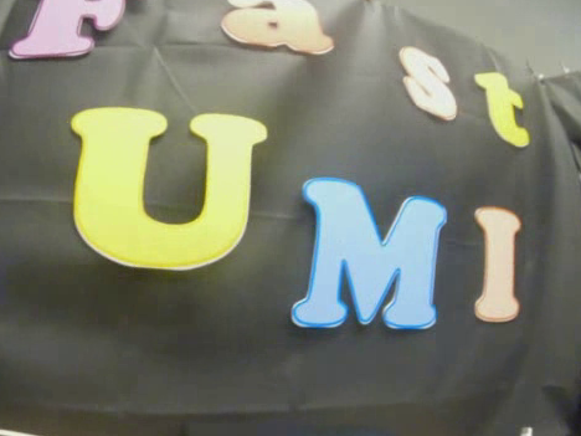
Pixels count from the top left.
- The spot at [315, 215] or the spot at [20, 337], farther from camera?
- The spot at [315, 215].
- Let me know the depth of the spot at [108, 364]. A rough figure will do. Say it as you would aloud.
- Fifty-seven centimetres.
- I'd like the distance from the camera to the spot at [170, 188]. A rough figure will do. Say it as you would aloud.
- Sixty-seven centimetres.
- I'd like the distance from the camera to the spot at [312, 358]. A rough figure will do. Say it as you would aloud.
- Seventy centimetres.
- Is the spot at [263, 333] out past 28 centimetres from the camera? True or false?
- True.
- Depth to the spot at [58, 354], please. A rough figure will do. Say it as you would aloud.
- Fifty-four centimetres.
